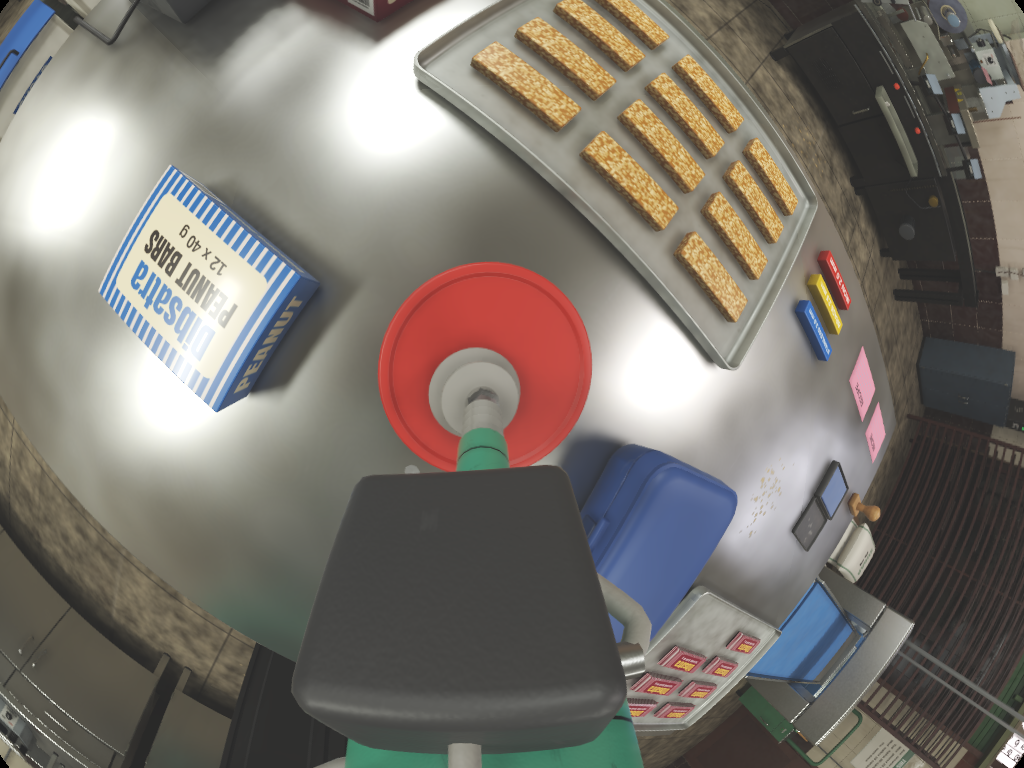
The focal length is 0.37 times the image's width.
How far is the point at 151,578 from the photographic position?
951 millimetres

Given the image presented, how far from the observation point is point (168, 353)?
0.606 ft

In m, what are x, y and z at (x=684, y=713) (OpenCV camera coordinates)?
(0.341, 0.651, 0.498)

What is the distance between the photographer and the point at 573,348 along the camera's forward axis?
0.634 feet

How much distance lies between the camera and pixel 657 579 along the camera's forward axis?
0.978 feet

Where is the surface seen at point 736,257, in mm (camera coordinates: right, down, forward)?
(237, -134, 339)

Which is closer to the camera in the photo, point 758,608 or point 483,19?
point 483,19

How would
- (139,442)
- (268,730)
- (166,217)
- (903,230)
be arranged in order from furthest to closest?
1. (903,230)
2. (268,730)
3. (139,442)
4. (166,217)

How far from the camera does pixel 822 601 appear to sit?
0.656 m

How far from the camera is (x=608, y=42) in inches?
10.04

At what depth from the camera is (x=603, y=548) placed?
0.287 meters

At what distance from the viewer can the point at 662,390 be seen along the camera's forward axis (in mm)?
349

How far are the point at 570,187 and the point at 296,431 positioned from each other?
29.1 cm

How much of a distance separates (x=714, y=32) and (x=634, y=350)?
217.9 cm

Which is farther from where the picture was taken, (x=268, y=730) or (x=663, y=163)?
(x=268, y=730)

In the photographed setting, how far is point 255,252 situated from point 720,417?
17.70 inches

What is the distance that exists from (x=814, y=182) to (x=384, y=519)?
8.277 ft

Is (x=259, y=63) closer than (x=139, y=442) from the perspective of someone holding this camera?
Yes

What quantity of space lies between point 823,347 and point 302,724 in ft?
3.416

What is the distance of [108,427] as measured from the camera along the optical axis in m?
0.214

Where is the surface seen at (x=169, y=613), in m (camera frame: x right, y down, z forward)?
(-1.540, 1.032, 0.988)

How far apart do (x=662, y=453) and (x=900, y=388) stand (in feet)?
12.644

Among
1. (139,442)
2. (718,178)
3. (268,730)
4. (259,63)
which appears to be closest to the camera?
(259,63)
